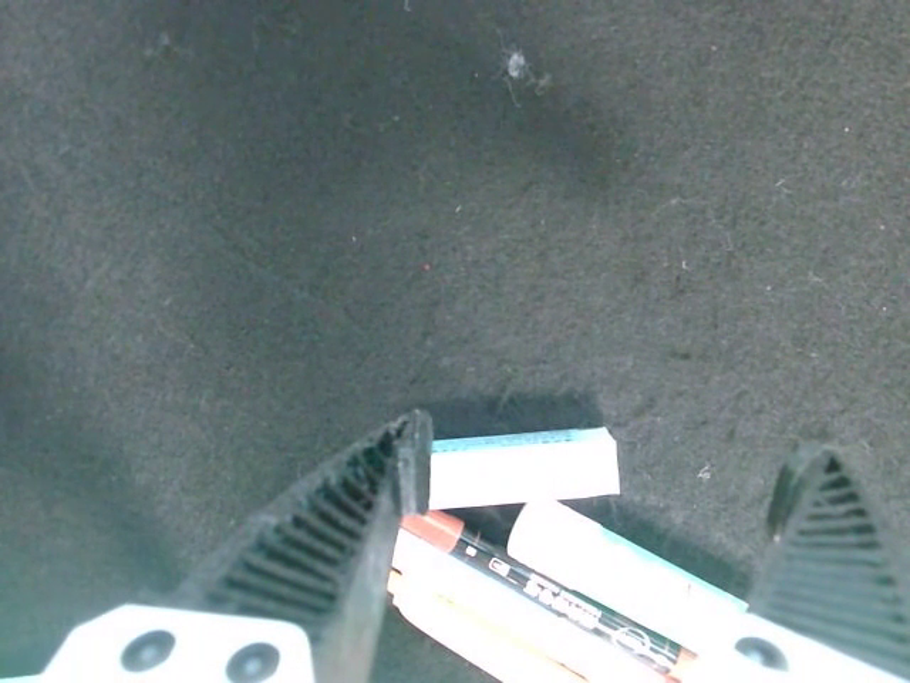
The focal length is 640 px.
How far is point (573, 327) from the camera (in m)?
0.195
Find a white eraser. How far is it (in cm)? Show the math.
Position in the image: (566, 463)
Endpoints: (520, 435), (525, 501)
Size in pixels = √((525 − 520)² + (501 − 435)²) = 66 px
Physical size ≈ 1.9 cm
Depth = focal length × physical size ÷ size in pixels = 640 × 1.9 ÷ 66 = 18.4 cm
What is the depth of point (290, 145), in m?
0.191
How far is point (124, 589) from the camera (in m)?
0.205
